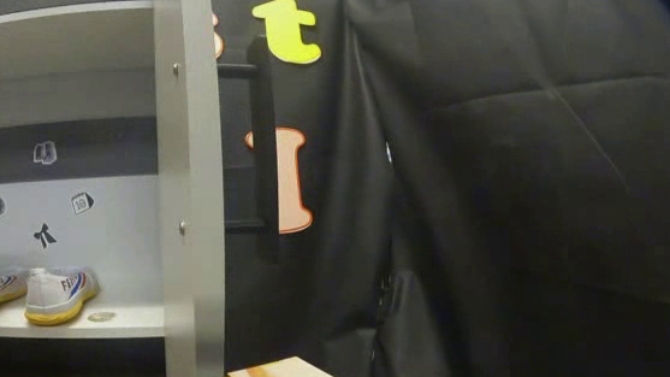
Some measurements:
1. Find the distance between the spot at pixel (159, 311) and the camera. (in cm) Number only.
42.9
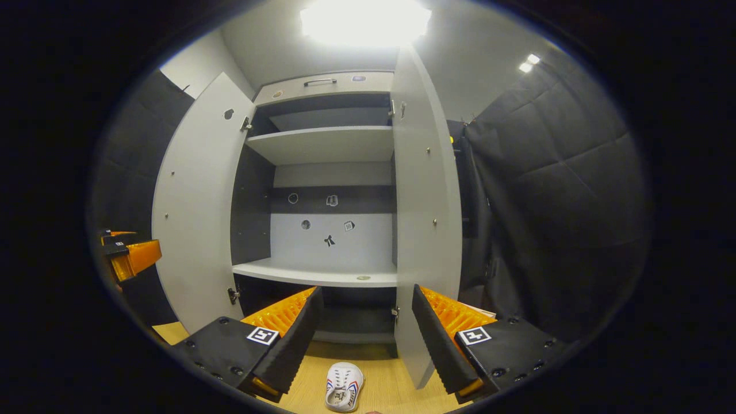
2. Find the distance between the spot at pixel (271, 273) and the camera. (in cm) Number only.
41.5
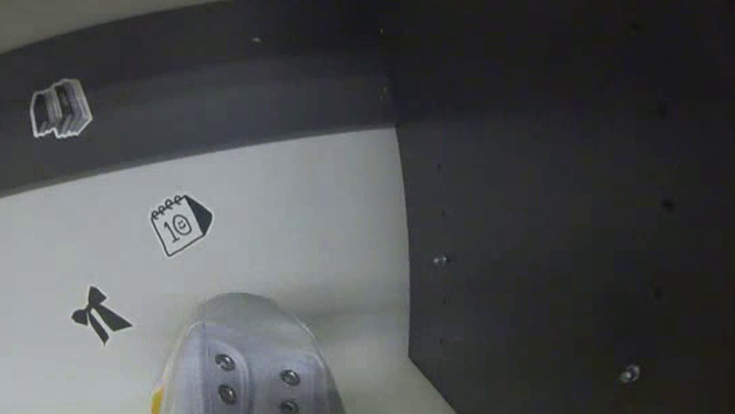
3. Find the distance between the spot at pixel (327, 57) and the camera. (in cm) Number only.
29.0
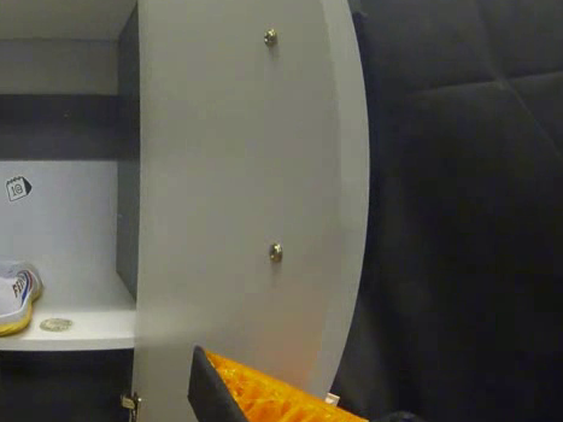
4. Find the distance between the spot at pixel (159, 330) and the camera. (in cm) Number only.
28.9
